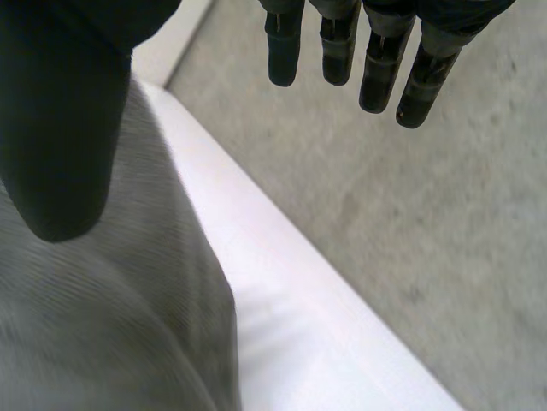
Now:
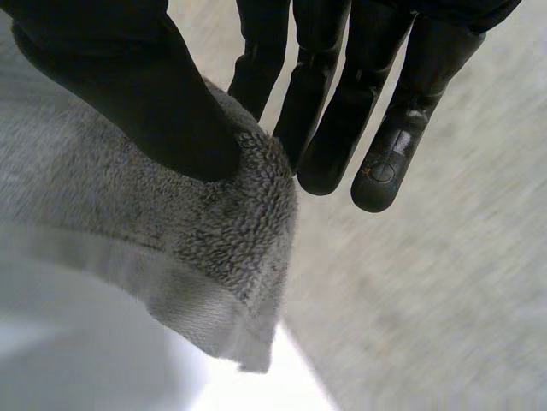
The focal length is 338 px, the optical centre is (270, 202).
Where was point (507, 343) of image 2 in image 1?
out of view
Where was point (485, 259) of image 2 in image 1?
out of view
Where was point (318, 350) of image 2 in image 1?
[494, 386]
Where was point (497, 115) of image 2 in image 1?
out of view
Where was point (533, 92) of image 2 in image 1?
out of view
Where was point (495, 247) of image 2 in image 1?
out of view
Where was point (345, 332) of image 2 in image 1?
[525, 362]
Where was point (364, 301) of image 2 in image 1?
[540, 323]
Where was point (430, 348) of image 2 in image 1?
out of view
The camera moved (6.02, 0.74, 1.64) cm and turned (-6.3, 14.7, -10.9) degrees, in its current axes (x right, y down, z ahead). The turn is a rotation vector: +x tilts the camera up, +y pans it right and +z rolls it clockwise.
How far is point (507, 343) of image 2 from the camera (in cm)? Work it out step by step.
Same point in image 1: out of view, so can't triangulate
Estimated depth ≈ 47.8 cm
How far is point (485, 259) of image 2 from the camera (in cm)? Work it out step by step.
Same point in image 1: out of view, so can't triangulate
Estimated depth ≈ 48.8 cm
